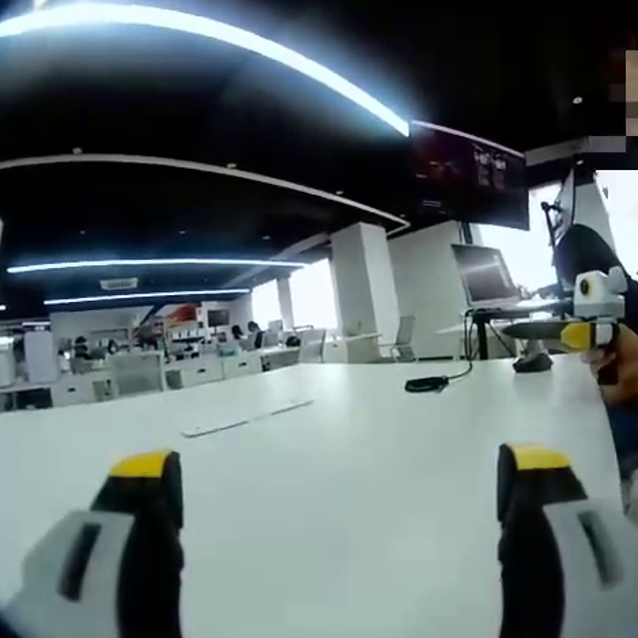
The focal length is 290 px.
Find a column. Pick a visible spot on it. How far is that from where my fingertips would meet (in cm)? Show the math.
Where the fingertips would meet: at (328, 430), depth ~ 12.4 cm
Column: at (361, 256), depth ~ 456.6 cm
Ahead = object depth - fingertip depth = 456.6 - 12.4 = 444.2 cm
Right of the fingertips ~ 44.9 cm
Down from the fingertips ~ -107.7 cm
Distance = sqrt(ahead**2 + right**2 + down**2) = sqrt(444.2**2 + 44.9**2 + (-107.7)**2) = 459.3 cm
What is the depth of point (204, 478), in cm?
28.6
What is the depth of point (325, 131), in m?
2.514
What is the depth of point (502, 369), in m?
0.609
